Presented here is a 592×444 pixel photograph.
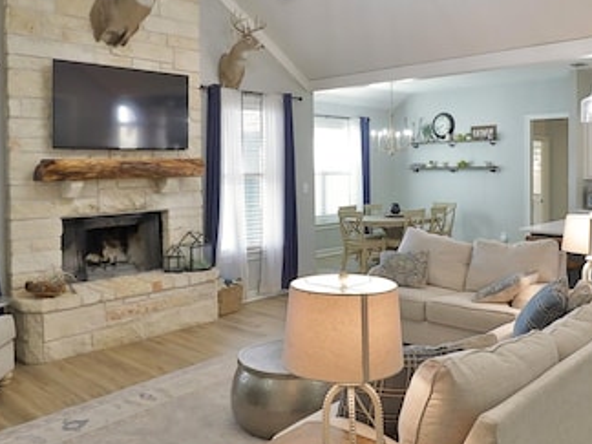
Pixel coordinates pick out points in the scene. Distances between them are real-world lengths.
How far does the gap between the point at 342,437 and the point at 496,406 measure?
1.76 feet

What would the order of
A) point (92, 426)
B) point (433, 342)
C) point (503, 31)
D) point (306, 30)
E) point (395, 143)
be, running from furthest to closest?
1. point (395, 143)
2. point (306, 30)
3. point (503, 31)
4. point (433, 342)
5. point (92, 426)

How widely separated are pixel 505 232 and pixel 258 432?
6882mm

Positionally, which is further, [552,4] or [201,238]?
[201,238]

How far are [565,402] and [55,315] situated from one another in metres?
4.18

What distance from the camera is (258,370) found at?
3.45m

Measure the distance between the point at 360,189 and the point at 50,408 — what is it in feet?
22.8

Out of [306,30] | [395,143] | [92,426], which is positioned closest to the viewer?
[92,426]

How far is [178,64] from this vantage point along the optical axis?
609 cm

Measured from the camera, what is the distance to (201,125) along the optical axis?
6.46m

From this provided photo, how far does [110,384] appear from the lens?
14.9 ft

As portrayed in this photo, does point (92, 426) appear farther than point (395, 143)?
No

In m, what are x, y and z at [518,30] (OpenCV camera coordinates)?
(2.19, -1.89, 5.38)

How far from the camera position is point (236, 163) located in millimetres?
6768

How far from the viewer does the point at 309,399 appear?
11.1 feet

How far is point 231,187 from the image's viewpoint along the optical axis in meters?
6.76

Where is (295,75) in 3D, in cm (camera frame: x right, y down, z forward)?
(0, -190, 740)

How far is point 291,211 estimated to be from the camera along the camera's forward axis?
23.8 feet

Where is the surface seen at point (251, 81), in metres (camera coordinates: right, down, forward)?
(-0.52, -1.70, 6.92)

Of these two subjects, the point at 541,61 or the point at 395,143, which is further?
the point at 395,143

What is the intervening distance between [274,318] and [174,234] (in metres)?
1.35

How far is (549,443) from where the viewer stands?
6.57 feet

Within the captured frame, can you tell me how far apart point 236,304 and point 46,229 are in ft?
6.89
